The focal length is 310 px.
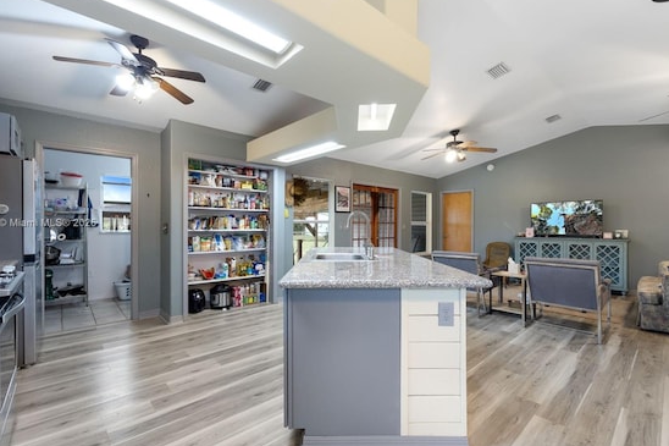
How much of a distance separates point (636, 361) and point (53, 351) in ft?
17.7

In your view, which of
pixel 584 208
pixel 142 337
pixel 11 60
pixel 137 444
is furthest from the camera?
pixel 584 208

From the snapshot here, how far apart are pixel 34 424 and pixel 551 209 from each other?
306 inches

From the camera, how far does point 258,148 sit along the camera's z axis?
4193 mm

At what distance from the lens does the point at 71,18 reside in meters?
2.21

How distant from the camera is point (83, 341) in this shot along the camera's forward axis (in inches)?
125

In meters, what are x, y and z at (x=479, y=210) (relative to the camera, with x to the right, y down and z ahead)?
(3.46, -0.29, 7.46)

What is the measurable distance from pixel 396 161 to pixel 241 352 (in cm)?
494

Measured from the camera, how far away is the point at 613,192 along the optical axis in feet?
19.4

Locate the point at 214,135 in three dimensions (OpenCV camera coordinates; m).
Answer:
(-1.60, -1.17, 4.11)

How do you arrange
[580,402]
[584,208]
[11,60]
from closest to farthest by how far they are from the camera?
[580,402]
[11,60]
[584,208]

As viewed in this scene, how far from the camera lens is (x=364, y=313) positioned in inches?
67.4

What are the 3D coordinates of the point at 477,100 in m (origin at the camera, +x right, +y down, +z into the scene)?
(1.95, -1.66, 4.25)

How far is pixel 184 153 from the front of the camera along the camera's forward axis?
3.87m

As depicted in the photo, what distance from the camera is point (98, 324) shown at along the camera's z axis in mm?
3719

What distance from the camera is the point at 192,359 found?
277cm

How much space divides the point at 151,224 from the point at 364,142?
2935 millimetres

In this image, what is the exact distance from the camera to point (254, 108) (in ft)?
12.4

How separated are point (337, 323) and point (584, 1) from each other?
323cm

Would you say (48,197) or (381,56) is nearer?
(381,56)

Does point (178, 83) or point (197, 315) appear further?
point (197, 315)

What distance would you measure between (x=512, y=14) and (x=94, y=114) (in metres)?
4.41

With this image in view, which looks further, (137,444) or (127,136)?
(127,136)
